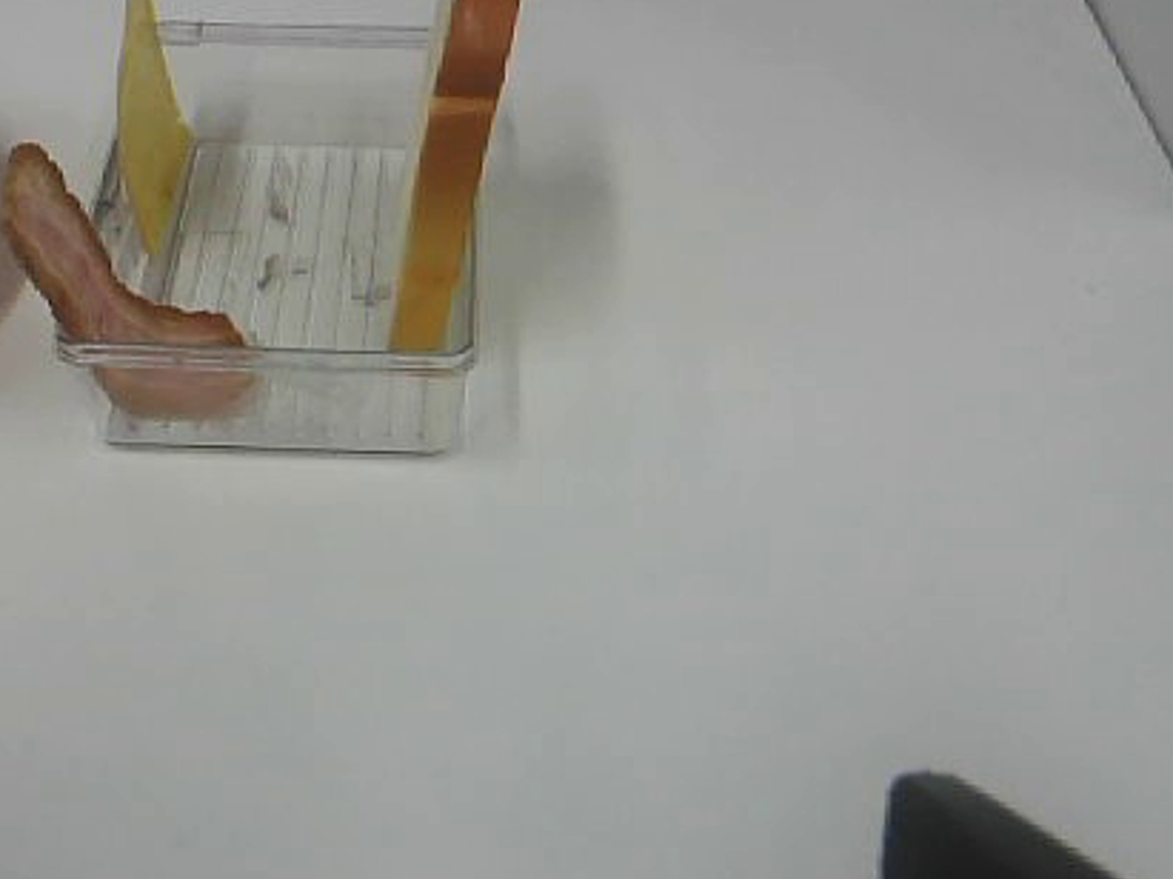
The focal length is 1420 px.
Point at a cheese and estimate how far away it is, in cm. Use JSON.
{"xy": [155, 138], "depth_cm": 53.9}
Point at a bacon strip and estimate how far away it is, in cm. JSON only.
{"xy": [52, 238], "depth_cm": 43.5}
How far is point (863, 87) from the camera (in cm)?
61.1
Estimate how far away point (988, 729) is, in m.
0.41
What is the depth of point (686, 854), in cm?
38.1
